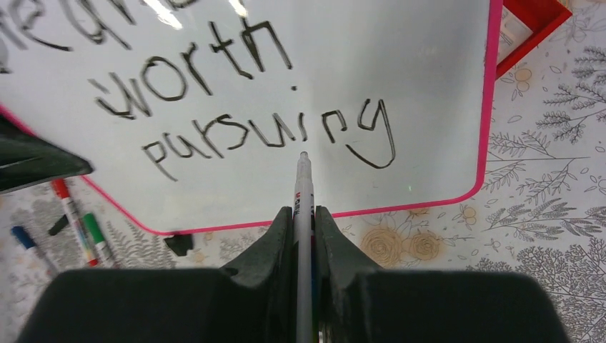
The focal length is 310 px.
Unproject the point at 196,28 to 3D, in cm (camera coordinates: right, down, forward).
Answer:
(-6.5, -8.6, 18.1)

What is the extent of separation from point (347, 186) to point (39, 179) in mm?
270

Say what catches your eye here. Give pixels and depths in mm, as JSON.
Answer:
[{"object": "small red frame block", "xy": [532, 24], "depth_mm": 259}, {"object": "white marker", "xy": [303, 189], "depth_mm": 143}]

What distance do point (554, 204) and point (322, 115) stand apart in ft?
0.730

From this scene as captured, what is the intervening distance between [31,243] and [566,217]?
2.119 feet

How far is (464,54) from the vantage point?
0.178m

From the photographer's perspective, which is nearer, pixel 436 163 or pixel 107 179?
pixel 436 163

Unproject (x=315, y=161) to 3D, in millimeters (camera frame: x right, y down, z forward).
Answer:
(8, -11, 251)

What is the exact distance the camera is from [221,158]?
0.838 feet

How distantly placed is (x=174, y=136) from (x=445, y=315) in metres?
0.245

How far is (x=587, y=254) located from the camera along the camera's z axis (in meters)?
0.262

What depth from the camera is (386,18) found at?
0.169 m

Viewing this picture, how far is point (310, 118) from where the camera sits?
0.723 ft

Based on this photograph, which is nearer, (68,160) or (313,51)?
(313,51)

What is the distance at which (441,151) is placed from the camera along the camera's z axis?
0.761ft

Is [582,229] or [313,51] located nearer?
[313,51]

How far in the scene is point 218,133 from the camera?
0.779 feet

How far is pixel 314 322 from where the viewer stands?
88 millimetres
